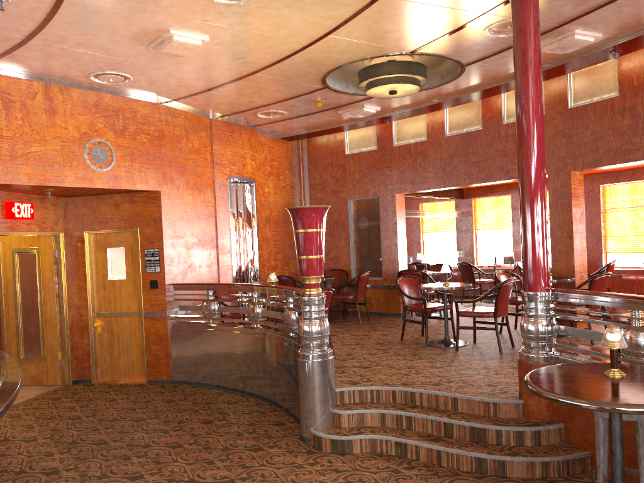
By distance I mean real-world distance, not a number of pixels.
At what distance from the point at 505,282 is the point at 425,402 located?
6.42 ft

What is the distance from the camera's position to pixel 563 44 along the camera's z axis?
547 centimetres

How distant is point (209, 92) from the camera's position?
6.81 metres

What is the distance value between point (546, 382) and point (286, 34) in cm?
374

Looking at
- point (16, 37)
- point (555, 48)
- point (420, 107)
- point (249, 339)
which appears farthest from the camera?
point (420, 107)

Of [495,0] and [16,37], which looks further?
[16,37]

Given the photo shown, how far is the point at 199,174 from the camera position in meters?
7.74

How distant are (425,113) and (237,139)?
285cm

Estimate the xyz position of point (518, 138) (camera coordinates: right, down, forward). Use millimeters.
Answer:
(1536, -869, 4359)

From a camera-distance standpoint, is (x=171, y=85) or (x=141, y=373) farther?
(x=141, y=373)

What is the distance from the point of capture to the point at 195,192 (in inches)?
301

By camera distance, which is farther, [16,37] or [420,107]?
[420,107]

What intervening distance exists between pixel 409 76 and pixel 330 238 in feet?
14.3

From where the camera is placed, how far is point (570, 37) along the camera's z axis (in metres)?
5.39

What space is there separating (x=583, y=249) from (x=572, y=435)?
3681 millimetres

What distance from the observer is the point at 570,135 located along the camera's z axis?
701 centimetres

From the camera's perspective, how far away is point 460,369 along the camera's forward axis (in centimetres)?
547

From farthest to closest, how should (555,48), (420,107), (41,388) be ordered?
(420,107) → (41,388) → (555,48)

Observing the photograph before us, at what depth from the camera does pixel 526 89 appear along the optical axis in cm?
429

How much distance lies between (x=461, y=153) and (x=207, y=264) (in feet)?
13.5

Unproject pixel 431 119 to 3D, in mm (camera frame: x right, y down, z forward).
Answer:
(1725, -2044, 8765)

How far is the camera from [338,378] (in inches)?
211

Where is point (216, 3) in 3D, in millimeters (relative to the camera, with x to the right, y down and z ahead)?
(-818, -1910, 4333)
